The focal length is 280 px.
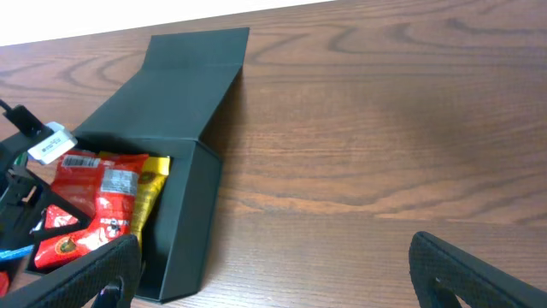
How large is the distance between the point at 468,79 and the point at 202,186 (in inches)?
14.84

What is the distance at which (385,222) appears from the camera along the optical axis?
0.33 metres

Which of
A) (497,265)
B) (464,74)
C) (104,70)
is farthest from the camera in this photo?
(104,70)

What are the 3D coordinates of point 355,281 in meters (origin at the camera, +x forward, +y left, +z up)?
(0.315, -0.097, -0.147)

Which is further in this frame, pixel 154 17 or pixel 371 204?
pixel 154 17

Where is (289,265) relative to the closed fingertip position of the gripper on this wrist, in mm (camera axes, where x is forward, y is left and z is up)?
(243, -23, -103)

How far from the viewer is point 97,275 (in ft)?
0.24

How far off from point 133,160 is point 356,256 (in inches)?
12.64

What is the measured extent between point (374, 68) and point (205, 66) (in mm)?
274

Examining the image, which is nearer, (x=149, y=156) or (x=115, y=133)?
(x=115, y=133)

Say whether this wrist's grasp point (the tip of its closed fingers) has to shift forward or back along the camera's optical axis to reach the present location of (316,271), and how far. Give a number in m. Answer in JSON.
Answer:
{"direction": "forward", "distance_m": 0.233}

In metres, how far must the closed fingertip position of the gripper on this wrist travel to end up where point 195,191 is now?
0.27

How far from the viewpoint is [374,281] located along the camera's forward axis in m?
0.31

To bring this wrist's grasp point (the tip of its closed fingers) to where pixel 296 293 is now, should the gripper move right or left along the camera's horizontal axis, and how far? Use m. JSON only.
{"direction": "right", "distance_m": 0.030}

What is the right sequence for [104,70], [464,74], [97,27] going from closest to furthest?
1. [464,74]
2. [104,70]
3. [97,27]

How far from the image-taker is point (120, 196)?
0.36 m

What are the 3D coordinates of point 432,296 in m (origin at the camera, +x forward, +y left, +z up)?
(0.082, -0.049, -0.043)

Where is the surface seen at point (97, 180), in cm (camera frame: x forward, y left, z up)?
(35.8, 22.6, -3.7)

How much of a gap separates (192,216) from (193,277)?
7.8 cm

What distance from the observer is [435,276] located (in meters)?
0.08

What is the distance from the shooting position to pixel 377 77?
39.4 centimetres

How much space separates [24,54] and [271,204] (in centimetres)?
67.5

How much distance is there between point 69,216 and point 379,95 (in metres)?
0.43

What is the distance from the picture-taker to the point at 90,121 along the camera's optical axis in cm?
39.6

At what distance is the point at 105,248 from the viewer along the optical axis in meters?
0.08

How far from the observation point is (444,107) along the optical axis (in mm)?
357

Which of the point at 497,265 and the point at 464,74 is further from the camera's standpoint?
the point at 464,74
